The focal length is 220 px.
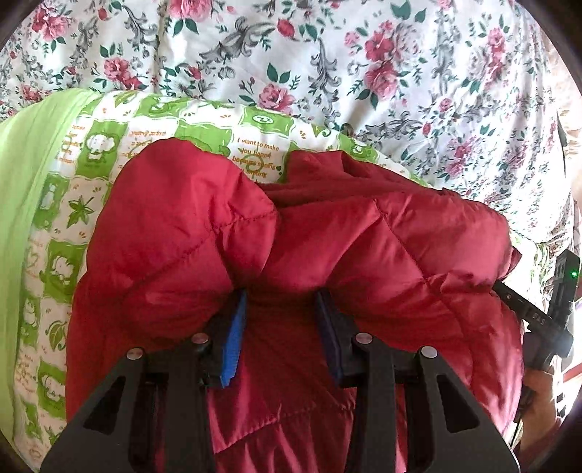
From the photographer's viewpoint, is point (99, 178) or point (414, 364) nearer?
point (414, 364)

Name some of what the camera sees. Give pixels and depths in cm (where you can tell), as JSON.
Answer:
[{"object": "plain light-green cloth", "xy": [22, 175]}, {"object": "green-and-white patterned quilt", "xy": [204, 124], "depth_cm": 13.8}, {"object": "floral rose-print bedcover", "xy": [327, 55], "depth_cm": 11.4}, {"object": "red quilted puffer jacket", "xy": [327, 247]}]

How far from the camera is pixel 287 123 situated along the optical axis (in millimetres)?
154

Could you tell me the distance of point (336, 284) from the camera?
11.4cm

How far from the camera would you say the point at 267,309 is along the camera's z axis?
0.382ft

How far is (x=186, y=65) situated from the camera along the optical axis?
0.391 feet

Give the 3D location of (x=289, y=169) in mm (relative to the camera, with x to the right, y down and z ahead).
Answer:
(6, -46, 147)

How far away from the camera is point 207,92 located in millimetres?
142

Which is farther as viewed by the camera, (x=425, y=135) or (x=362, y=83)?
(x=425, y=135)

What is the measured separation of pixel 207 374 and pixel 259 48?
0.18 m

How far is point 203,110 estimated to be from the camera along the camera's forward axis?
0.14m

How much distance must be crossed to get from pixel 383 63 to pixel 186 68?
0.474 ft

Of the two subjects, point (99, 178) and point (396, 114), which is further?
point (396, 114)

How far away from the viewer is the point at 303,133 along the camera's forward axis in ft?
0.52

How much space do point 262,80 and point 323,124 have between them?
0.06 meters

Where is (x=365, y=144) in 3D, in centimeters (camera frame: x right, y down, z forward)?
(7.3, -8.0, 17.3)

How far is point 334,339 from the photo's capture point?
7.9 cm

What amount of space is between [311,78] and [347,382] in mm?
179
